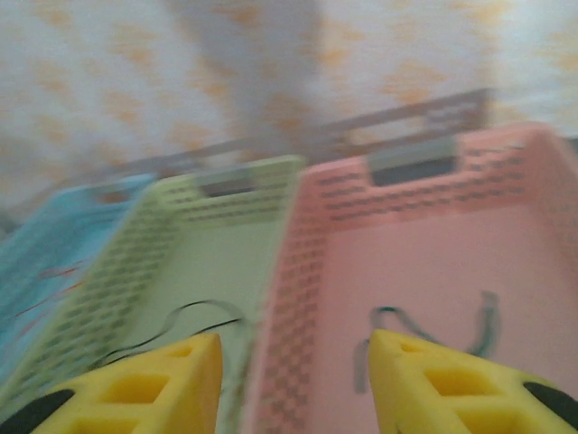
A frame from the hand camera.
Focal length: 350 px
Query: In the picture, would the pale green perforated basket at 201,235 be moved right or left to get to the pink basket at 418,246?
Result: right
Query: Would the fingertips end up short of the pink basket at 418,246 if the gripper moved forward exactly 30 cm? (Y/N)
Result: N
